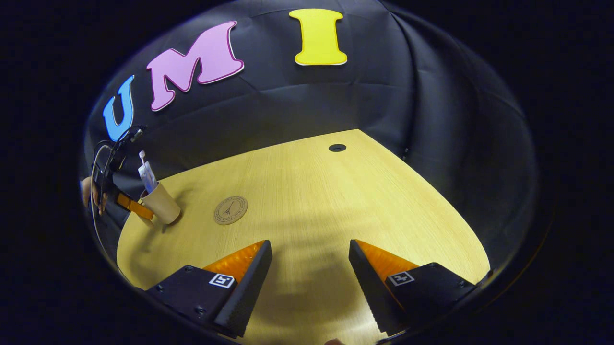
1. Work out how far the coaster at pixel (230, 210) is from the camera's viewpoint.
30 centimetres
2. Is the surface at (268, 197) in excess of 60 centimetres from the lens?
no
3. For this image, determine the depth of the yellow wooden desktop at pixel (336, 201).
28 centimetres
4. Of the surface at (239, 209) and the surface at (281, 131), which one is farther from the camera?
the surface at (281, 131)
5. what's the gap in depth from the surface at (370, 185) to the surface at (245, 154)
26 centimetres
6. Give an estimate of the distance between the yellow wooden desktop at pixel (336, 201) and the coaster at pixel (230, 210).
23 centimetres
